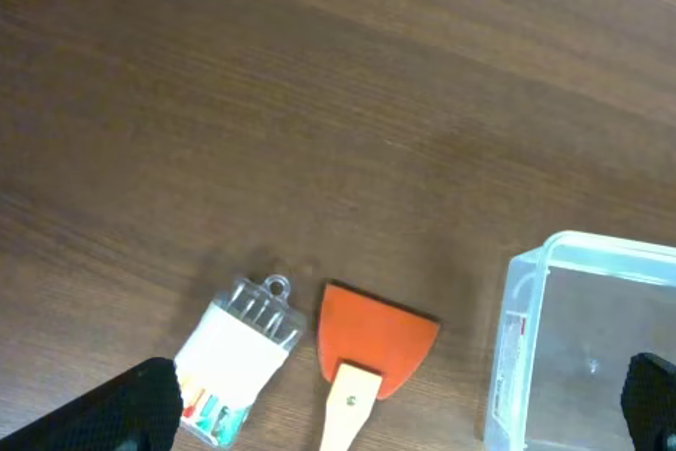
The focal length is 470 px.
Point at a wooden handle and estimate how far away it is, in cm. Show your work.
Location: (354, 389)
Edges: (325, 417), (359, 429)
Apparent size = √((359 - 325)² + (429 - 417)²) = 36 px
Physical size ≈ 2.7 cm
Distance from the camera = focal length · physical size / apparent size = 470 · 2.7 / 36 = 35.2 cm
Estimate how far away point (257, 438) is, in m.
0.357
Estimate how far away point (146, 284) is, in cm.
36.4
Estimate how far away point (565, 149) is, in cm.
42.3
